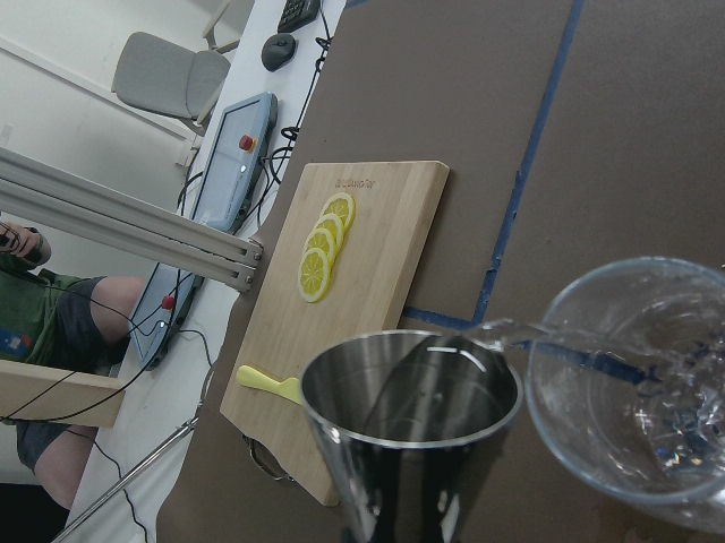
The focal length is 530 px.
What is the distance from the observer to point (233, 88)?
131.3 centimetres

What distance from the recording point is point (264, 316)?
63.3 cm

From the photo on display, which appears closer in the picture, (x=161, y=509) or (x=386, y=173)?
(x=386, y=173)

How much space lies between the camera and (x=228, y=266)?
0.682 meters

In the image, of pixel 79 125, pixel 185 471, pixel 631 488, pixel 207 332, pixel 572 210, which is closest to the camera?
pixel 631 488

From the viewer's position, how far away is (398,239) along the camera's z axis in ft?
1.631

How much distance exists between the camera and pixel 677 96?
0.353 meters

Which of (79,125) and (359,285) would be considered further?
(79,125)

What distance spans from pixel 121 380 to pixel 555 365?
1300mm

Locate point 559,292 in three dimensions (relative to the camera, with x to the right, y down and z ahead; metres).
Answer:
(0.140, 0.013, 0.376)

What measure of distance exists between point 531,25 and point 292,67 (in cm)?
71.4

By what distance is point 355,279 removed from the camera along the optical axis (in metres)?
0.526

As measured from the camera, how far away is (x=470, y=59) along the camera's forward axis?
52.2 cm

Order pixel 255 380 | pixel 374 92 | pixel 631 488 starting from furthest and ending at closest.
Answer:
pixel 374 92 > pixel 255 380 > pixel 631 488

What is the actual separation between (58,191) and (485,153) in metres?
0.437

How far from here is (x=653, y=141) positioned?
356 mm

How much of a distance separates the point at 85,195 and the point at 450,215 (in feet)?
1.286

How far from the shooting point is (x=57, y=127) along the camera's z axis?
226.0 centimetres

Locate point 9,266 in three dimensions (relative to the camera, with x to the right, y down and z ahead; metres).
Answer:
(-1.020, -0.023, 1.514)

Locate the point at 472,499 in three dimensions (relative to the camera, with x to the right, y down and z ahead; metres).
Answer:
(0.035, 0.071, 0.166)

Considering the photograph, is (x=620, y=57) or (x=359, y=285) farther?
(x=359, y=285)

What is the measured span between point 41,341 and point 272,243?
1.100 m

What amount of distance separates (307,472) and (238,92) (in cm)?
103.6
